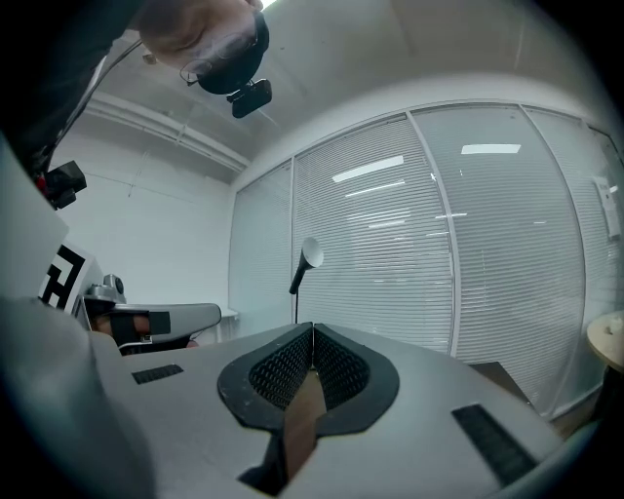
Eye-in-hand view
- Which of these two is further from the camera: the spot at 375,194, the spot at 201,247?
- The spot at 201,247, I'd say.
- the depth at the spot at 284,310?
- Approximately 111.6 cm.
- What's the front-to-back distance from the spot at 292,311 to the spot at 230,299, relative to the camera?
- It's 51.2 cm farther away.
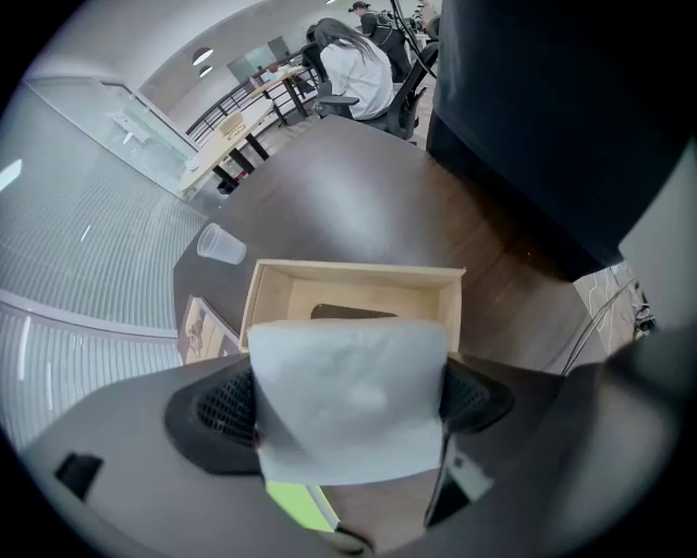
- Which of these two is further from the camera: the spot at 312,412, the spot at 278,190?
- The spot at 278,190, I'd say.
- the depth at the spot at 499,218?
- Approximately 19.1 cm.
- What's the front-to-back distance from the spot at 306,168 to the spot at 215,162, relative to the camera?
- It's 34.0 cm farther away.
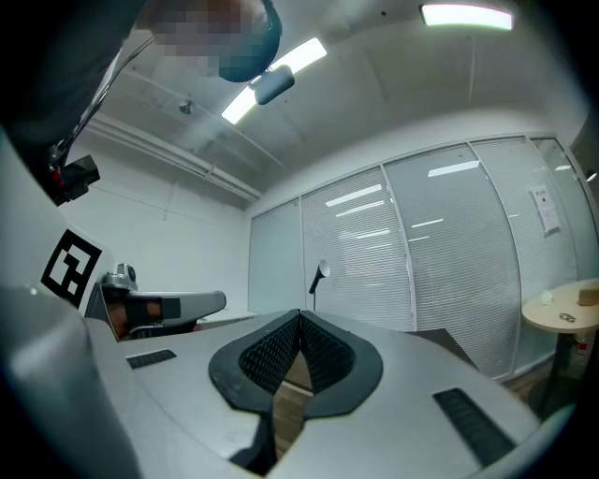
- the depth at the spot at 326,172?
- Approximately 173.4 cm.
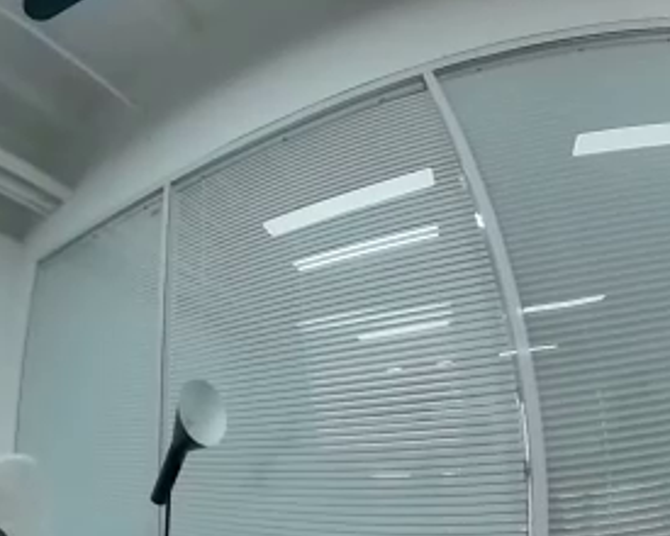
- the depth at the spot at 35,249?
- Approximately 174.6 cm.
